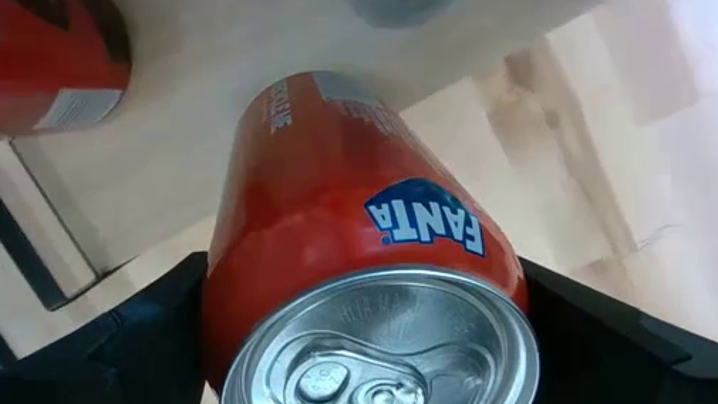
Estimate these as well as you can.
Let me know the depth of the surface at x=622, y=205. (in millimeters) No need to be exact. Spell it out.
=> three hundred fifty millimetres
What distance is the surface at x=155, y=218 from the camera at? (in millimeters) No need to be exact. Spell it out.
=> two hundred eleven millimetres
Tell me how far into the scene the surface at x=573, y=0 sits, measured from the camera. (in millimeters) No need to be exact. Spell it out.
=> one hundred eighty-six millimetres
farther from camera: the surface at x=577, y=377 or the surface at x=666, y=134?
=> the surface at x=666, y=134
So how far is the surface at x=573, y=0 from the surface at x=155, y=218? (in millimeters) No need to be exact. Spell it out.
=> two hundred two millimetres
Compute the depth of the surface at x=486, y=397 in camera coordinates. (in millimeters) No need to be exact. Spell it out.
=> eighty-five millimetres
